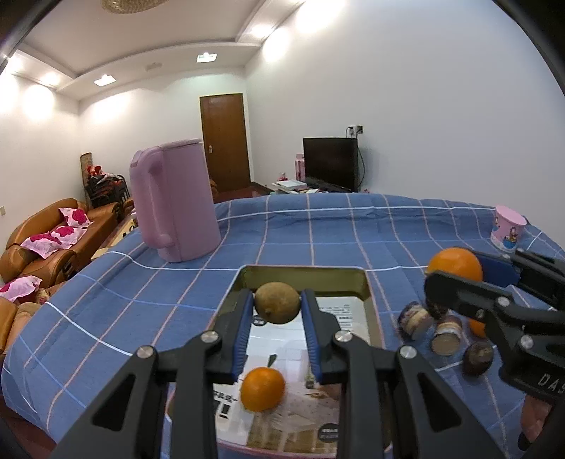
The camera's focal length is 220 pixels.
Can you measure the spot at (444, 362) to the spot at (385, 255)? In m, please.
0.220 m.
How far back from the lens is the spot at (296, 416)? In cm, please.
13.0 cm.
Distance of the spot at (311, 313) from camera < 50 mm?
No.
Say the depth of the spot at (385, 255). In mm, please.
338 mm.
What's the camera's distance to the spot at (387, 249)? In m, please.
0.355 m.
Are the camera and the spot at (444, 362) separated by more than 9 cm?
Yes.
